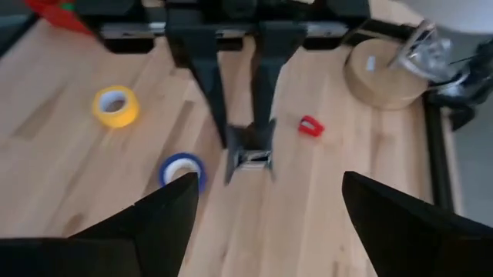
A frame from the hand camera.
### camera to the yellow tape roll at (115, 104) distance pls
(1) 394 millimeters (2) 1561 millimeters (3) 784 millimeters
1

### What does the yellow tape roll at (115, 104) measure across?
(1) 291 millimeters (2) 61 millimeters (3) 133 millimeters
2

